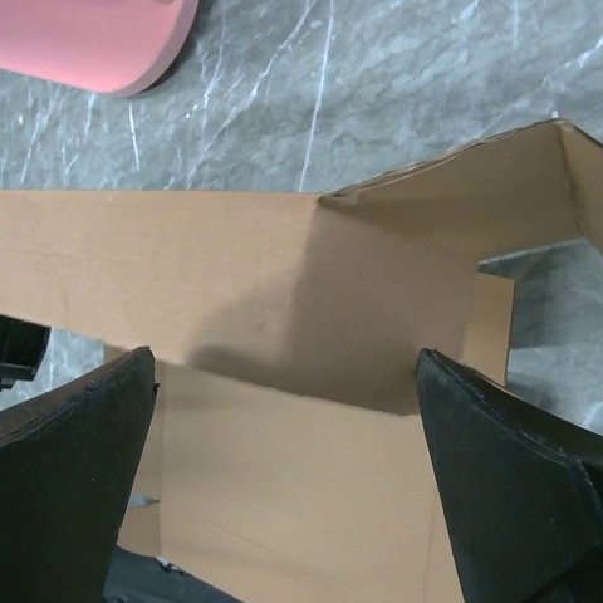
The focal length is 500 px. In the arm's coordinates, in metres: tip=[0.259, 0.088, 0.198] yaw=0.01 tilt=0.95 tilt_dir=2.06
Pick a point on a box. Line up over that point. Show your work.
Box: pixel (285, 310)
Spot straight below the gripper: (287, 359)
Error right in the image ≈ -0.002 m
Error up in the image ≈ 0.014 m
Image right, in the arm's axes = (cos(yaw), sin(yaw)) = (cos(0.01), sin(0.01)) = (1.000, 0.010)
Image up, in the arm's axes = (-sin(yaw), cos(yaw)) = (-0.010, 1.000)
Move = error right × image right + error up × image up = -0.002 × (1.000, 0.010) + 0.014 × (-0.010, 1.000) = (-0.002, 0.014) m
Target = tip + move = (0.259, 0.088) + (-0.002, 0.014) = (0.257, 0.102) m
Length of the move = √((-0.002)² + 0.014²) = 0.014 m
Already lined up (within 0.02 m)? 0.014 < 0.02, so yes
